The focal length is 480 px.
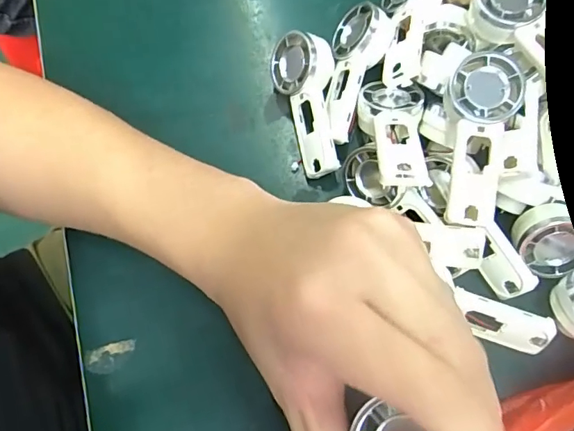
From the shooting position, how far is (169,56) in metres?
0.344

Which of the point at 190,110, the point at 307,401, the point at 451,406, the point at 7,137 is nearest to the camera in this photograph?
the point at 451,406

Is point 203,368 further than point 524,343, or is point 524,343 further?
point 203,368

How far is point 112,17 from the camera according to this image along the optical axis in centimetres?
36.0

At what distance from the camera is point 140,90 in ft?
1.094

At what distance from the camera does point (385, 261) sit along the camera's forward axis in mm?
150

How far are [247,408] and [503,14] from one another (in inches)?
10.53

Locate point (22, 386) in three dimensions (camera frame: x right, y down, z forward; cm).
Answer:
(-20.1, 13.0, 36.3)

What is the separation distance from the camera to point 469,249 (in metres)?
0.254

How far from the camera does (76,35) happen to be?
0.359 meters

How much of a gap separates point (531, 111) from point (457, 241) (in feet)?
0.284

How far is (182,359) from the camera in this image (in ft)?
0.951

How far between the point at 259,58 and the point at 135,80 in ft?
0.291

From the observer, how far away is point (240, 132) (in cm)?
31.6

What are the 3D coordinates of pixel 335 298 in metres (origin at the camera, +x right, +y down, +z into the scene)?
(0.014, 0.024, 0.141)

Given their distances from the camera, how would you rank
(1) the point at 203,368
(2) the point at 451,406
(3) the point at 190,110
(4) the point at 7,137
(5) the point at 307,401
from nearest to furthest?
(2) the point at 451,406 → (5) the point at 307,401 → (4) the point at 7,137 → (1) the point at 203,368 → (3) the point at 190,110

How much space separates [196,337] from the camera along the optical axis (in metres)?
0.290

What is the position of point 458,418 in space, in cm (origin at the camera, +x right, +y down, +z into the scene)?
(4.9, 5.8, 13.6)

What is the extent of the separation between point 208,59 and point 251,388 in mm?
225

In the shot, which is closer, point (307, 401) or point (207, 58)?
point (307, 401)

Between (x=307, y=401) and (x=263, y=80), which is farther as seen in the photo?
(x=263, y=80)

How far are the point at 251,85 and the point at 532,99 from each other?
17.6cm

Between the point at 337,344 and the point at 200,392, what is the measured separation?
0.574 ft
